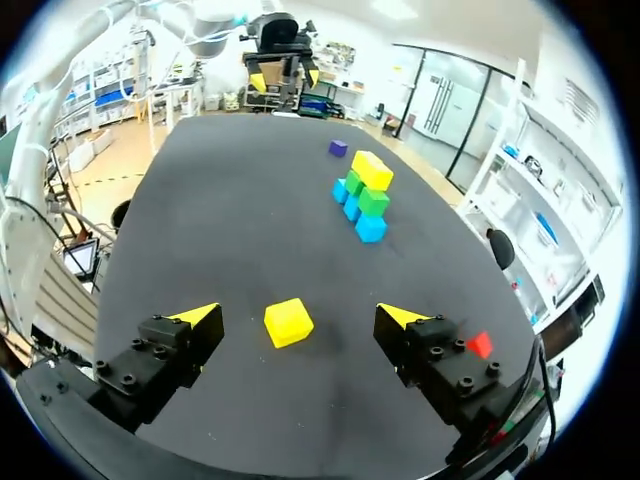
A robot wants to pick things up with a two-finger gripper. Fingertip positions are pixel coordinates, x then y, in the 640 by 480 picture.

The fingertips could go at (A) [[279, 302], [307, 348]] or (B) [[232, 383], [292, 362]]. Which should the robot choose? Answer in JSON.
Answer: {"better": "A", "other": "misses"}

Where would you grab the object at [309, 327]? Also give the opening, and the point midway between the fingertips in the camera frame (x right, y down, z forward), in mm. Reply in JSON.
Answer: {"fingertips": [[257, 336], [312, 318]], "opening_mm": 52, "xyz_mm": [-18, 83, 171]}

